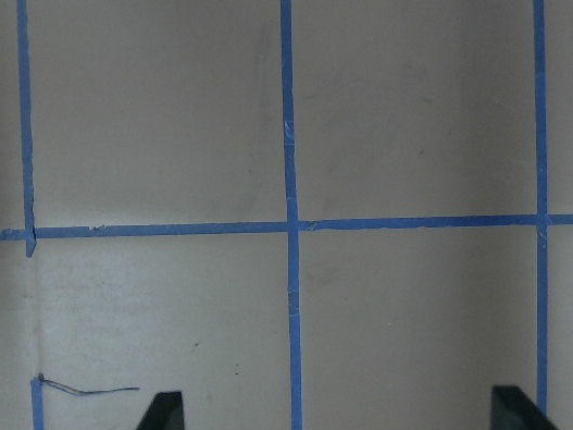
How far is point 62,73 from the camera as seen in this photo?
1.550 ft

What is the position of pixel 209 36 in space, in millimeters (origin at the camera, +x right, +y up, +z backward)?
(-71, 165, -471)

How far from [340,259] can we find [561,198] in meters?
0.218

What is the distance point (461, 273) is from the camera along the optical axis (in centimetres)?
47.9

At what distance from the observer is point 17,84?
0.473 metres

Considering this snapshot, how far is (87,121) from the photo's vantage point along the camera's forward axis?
1.556 ft

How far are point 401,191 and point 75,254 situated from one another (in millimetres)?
313

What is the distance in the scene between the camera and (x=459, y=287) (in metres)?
0.479

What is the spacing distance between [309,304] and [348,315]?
39mm

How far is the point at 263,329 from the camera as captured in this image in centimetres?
48.1

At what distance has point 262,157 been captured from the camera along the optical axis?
47.5 centimetres

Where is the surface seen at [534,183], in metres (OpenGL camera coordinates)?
(0.235, 0.030, -0.475)

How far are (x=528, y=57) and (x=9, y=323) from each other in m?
0.551

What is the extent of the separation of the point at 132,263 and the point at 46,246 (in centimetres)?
8.2

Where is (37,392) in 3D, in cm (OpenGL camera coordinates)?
(-23.7, -16.9, -48.5)

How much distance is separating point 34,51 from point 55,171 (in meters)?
0.112

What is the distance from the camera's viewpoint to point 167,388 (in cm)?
48.4

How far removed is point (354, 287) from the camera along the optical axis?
18.88 inches
